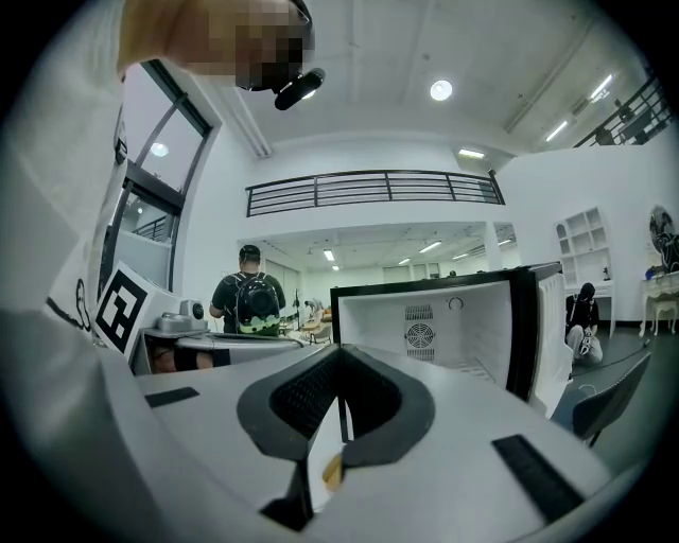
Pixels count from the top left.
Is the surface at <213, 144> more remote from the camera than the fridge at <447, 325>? Yes
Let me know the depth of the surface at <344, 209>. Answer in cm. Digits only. 289.4
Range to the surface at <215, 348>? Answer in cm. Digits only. 9.0
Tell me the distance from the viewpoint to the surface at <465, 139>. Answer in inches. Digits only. 110.1
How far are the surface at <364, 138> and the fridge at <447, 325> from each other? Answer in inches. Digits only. 165.3
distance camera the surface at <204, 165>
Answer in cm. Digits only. 186.5
